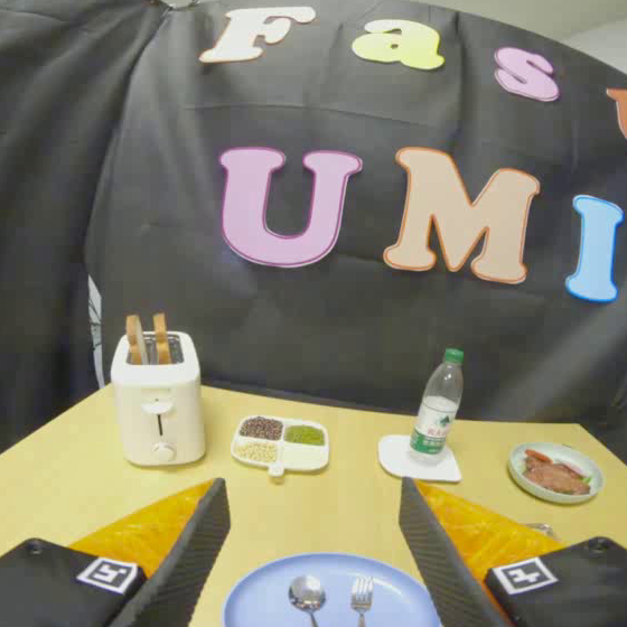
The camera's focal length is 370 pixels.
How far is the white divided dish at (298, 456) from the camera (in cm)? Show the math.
True span ≈ 15.6 cm
Edge pixels: (232, 442), (328, 453)
Apparent span = √((328 - 232)² + (453 - 442)²) = 97 px
Depth = focal length × true span / apparent span = 370 × 15.6 / 97 = 59.5 cm
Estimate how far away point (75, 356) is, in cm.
80.7
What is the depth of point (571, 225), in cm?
71.4
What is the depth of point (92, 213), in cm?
73.8
